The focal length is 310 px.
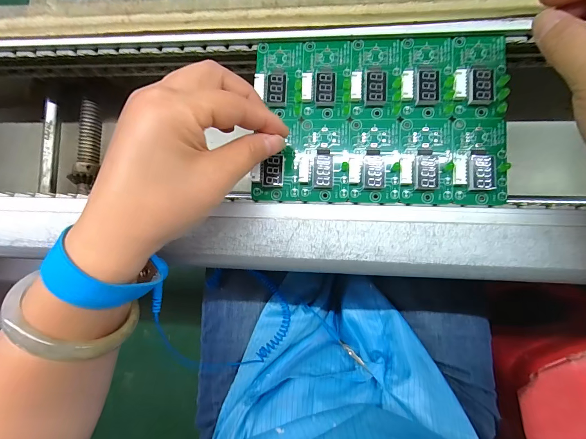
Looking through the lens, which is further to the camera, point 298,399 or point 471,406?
point 471,406

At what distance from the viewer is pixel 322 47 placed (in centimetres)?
24.1

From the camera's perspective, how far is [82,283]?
0.515 feet

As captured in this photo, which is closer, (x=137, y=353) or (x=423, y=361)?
(x=423, y=361)

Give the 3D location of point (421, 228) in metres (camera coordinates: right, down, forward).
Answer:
(0.088, 0.006, 0.213)

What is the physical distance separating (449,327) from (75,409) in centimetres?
36.5

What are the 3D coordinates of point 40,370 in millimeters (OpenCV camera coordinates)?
(-151, 91, 186)

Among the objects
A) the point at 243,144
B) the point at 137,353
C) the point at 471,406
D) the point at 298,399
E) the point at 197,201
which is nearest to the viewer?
the point at 197,201

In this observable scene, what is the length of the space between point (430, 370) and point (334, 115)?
0.286m

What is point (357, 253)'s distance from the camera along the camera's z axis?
21.6cm

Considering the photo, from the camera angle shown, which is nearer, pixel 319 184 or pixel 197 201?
pixel 197 201

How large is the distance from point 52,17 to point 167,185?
0.220 meters

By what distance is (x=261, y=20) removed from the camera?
0.236 meters

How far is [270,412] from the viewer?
0.314 metres

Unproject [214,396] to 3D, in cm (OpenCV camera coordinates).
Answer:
(-9.6, 21.9, 38.4)

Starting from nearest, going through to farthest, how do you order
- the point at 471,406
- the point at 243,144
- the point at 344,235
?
the point at 243,144 → the point at 344,235 → the point at 471,406

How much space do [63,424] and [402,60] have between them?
0.346m

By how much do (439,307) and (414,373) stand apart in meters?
0.085

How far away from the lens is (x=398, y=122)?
231 mm

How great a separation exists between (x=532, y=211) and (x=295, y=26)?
0.217 metres

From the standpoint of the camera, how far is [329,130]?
0.236 metres

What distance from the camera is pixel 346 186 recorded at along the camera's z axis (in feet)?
0.757

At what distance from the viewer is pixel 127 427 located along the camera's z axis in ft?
3.487
